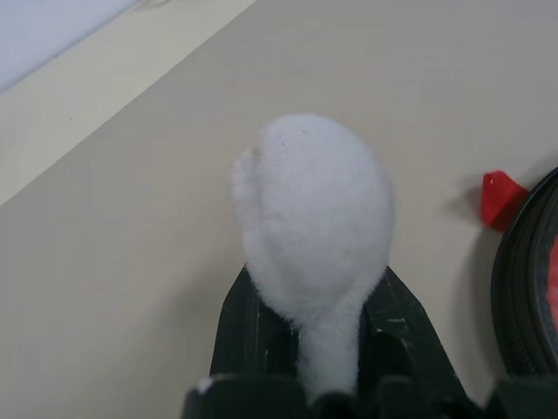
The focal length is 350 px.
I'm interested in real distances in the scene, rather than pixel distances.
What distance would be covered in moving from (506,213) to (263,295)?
0.139m

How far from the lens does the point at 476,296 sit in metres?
0.145

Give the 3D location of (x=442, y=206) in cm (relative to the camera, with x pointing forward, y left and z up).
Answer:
(17.5, -8.3, 0.2)

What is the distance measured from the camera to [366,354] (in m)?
0.064

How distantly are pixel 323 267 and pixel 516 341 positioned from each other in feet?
0.338

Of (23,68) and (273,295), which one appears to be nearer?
(273,295)

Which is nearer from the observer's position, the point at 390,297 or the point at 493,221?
the point at 390,297

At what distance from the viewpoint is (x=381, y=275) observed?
0.069m

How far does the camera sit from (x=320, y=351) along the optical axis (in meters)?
0.063

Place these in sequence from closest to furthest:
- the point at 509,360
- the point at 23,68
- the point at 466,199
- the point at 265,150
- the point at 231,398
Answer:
the point at 231,398 → the point at 265,150 → the point at 509,360 → the point at 466,199 → the point at 23,68

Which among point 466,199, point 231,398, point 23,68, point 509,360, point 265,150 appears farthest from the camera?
point 23,68

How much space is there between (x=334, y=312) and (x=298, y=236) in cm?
1.6

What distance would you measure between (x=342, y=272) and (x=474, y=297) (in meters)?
0.112

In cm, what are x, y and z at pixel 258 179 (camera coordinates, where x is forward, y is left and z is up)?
(6.8, 0.4, 0.6)

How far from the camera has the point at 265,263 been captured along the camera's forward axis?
6.4 cm

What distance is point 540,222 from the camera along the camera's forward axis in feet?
0.457

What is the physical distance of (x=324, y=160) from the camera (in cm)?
6.6

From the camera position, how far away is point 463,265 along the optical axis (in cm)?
15.4

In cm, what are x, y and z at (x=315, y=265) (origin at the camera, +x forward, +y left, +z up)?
(6.2, -0.6, -1.0)

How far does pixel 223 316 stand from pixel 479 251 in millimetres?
138

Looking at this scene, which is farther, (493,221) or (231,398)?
(493,221)

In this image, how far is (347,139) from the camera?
73mm
